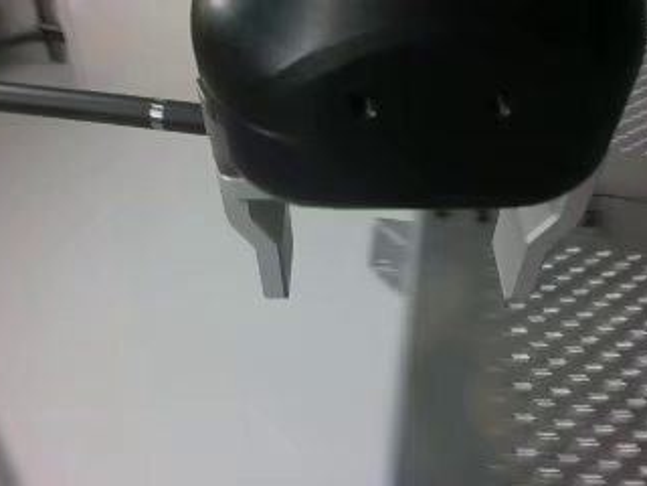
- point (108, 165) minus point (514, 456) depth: 0.200 m
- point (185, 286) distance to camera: 0.388 m
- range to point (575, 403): 0.317 m
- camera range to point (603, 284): 0.386 m
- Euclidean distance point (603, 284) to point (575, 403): 0.102 m
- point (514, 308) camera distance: 0.369 m
